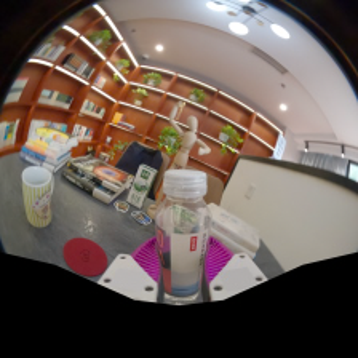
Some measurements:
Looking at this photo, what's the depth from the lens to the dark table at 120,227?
30.4 cm
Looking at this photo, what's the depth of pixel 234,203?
105.9 cm
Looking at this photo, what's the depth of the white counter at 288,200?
49.9 cm
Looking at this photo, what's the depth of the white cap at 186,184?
9.8 cm
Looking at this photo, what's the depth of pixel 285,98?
137.4 cm
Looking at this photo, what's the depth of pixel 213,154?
242.3 cm
